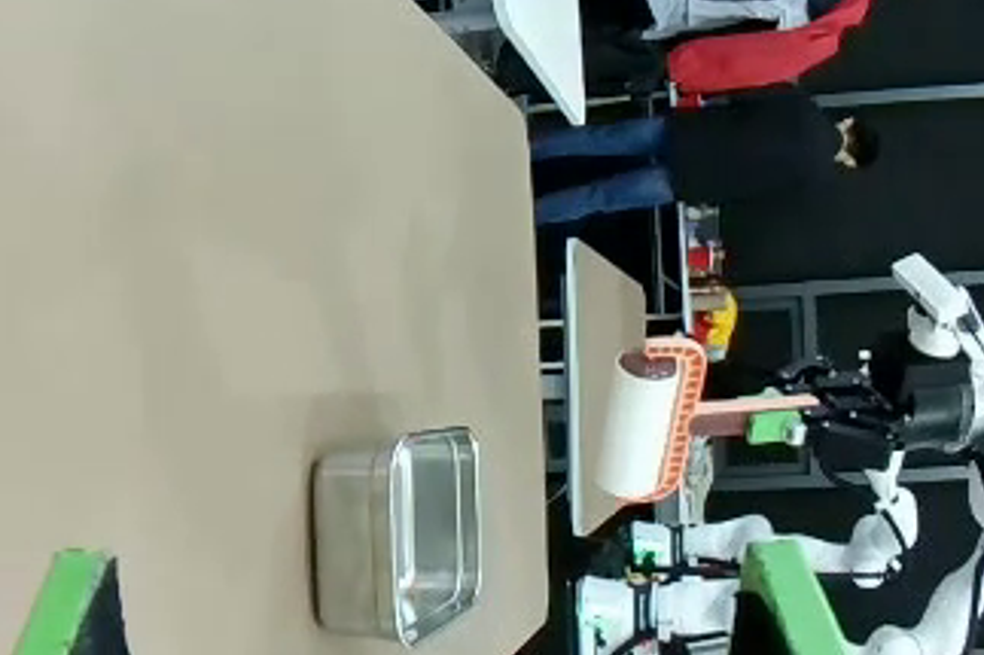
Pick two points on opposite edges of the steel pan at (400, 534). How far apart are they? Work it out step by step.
Physical size ≈ 11.4 cm
Edge pixels: (394, 440), (394, 641)
Apparent size = 641 - 440 = 201 px
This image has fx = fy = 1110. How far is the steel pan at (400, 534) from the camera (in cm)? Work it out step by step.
Distance = focal length × physical size / apparent size = 1110 × 11.4 / 201 = 63.0 cm
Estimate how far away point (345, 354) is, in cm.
69.9
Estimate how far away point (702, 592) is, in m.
2.06
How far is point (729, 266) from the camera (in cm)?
477.9
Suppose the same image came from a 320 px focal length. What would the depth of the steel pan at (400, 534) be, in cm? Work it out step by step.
Distance = focal length × physical size / apparent size = 320 × 11.4 / 201 = 18.1 cm
